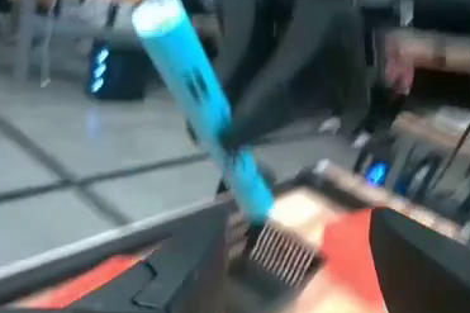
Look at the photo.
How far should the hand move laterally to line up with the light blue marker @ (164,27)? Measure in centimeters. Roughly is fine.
It comes to 4 cm to the left.
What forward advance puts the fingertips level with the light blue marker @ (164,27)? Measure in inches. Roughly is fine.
About 2 in along the axis.
